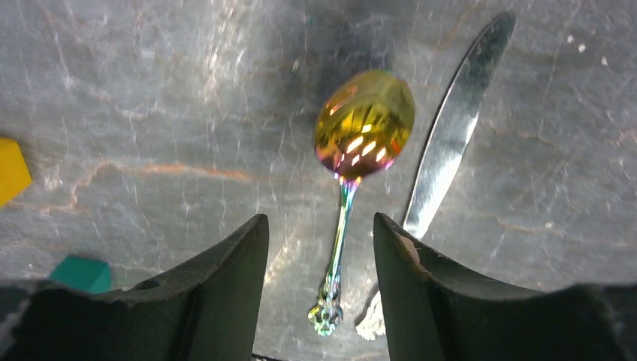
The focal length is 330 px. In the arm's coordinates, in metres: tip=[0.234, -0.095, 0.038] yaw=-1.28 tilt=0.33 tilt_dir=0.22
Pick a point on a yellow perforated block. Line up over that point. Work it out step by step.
Yellow perforated block: pixel (14, 172)
Going straight down, the gripper lands at: (318, 186)
Offset right in the image ≈ -0.149 m
Offset up in the image ≈ 0.014 m
Image right, in the arm's axes = (cos(yaw), sin(yaw)) = (cos(-1.28), sin(-1.28)) = (0.287, -0.958)
Image up, in the arm's axes = (-sin(yaw), cos(yaw)) = (0.958, 0.287)
Move = offset right × image right + offset up × image up = -0.149 × (0.287, -0.958) + 0.014 × (0.958, 0.287) = (-0.029, 0.147) m
Target = tip + move = (0.234, -0.095) + (-0.029, 0.147) = (0.205, 0.052) m
Length of the move = √((-0.029)² + 0.147²) = 0.150 m
Lined up before moving (within 0.02 m)? 0.150 ≥ 0.02, so no
